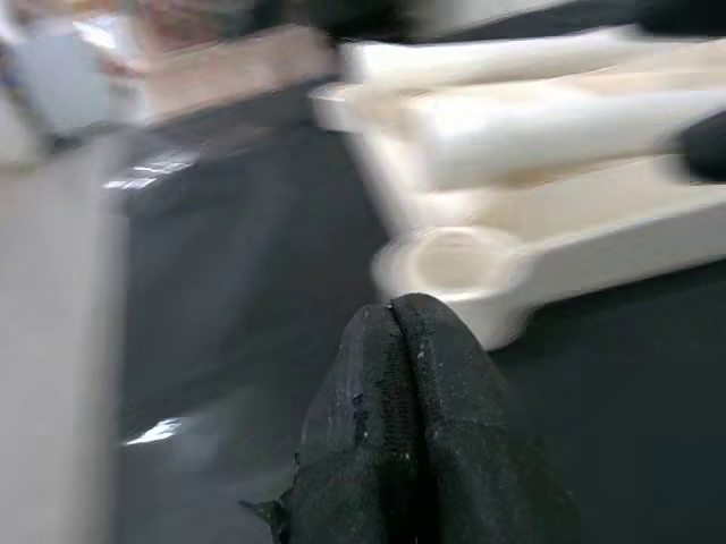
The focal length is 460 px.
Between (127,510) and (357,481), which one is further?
(127,510)

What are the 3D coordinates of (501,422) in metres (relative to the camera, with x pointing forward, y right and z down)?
(0.062, 0.018, 0.021)

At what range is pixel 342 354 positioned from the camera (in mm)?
79

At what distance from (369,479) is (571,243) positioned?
0.188 metres

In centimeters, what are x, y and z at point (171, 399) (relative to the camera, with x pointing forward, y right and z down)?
(25.5, -10.9, 7.2)

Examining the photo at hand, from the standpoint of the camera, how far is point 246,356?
265mm

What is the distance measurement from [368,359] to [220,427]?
19.2cm

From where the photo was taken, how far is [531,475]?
57mm

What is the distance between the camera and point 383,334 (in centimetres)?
7.7

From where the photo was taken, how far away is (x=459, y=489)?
0.183 feet

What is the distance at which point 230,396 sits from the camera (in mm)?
247

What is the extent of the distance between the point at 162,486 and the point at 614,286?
0.260 meters

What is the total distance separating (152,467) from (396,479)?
0.701 feet

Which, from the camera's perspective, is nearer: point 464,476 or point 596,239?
point 464,476

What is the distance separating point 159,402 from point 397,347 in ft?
0.742

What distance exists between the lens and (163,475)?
8.73 inches

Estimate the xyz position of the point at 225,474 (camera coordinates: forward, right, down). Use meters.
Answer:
(0.216, -0.067, 0.096)

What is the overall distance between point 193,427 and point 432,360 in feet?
0.681

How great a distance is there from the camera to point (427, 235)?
23.9 cm

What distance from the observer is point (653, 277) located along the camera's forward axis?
0.263 meters

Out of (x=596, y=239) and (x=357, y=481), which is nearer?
(x=357, y=481)
